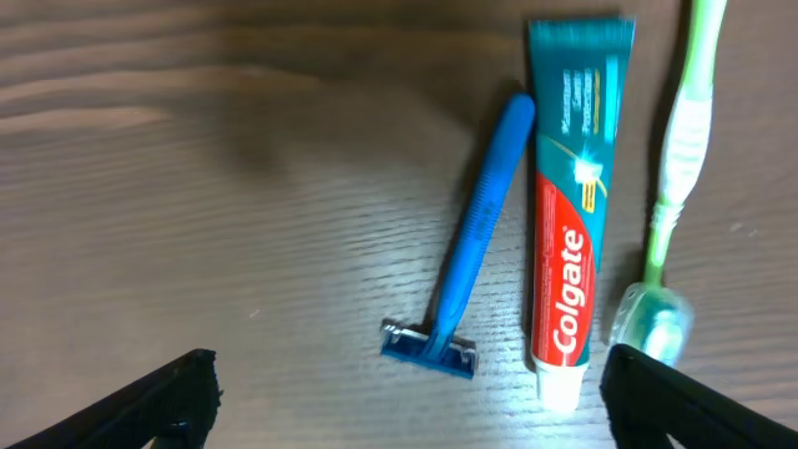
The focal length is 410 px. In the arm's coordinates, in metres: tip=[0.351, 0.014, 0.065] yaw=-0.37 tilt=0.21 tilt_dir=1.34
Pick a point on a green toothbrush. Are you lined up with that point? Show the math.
Green toothbrush: pixel (652, 324)
Where the gripper would land: (405, 263)
Gap right in the picture ~ 0.092 m
Gap up in the picture ~ -0.015 m
Picture right, in the arm's axes = (cos(yaw), sin(yaw)) = (cos(-0.37), sin(-0.37)) = (0.932, -0.362)
Picture up, in the arm's axes = (-sin(yaw), cos(yaw)) = (0.362, 0.932)
Move = gap right * picture right + gap up * picture up = 0.092 * (0.932, -0.362) + (-0.015) * (0.362, 0.932) = (0.080, -0.047) m
Goal = tip + move = (0.351, 0.014) + (0.080, -0.047) = (0.431, -0.033) m
Distance to move = sqrt(0.080**2 + (-0.047)**2) = 0.093 m
Lined up (within 0.02 m)? 0.093 >= 0.02, so no
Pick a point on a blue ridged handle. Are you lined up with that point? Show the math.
Blue ridged handle: pixel (508, 142)
Where the gripper would land: (405, 263)
Gap right in the picture ~ 0.036 m
Gap up in the picture ~ 0.049 m
Picture right, in the arm's axes = (cos(yaw), sin(yaw)) = (cos(-0.37), sin(-0.37)) = (0.932, -0.362)
Picture up, in the arm's axes = (-sin(yaw), cos(yaw)) = (0.362, 0.932)
Move = gap right * picture right + gap up * picture up = 0.036 * (0.932, -0.362) + 0.049 * (0.362, 0.932) = (0.051, 0.033) m
Goal = tip + move = (0.351, 0.014) + (0.051, 0.033) = (0.402, 0.047) m
Distance to move = sqrt(0.051**2 + 0.033**2) = 0.061 m
Lined up (within 0.02 m)? 0.061 >= 0.02, so no
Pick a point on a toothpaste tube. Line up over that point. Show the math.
Toothpaste tube: pixel (580, 49)
Where the gripper would land: (405, 263)
Gap right in the picture ~ 0.058 m
Gap up in the picture ~ 0.080 m
Picture right, in the arm's axes = (cos(yaw), sin(yaw)) = (cos(-0.37), sin(-0.37)) = (0.932, -0.362)
Picture up, in the arm's axes = (-sin(yaw), cos(yaw)) = (0.362, 0.932)
Move = gap right * picture right + gap up * picture up = 0.058 * (0.932, -0.362) + 0.080 * (0.362, 0.932) = (0.083, 0.054) m
Goal = tip + move = (0.351, 0.014) + (0.083, 0.054) = (0.434, 0.068) m
Distance to move = sqrt(0.083**2 + 0.054**2) = 0.099 m
Lined up to begin with (within 0.02 m)? 0.099 >= 0.02, so no
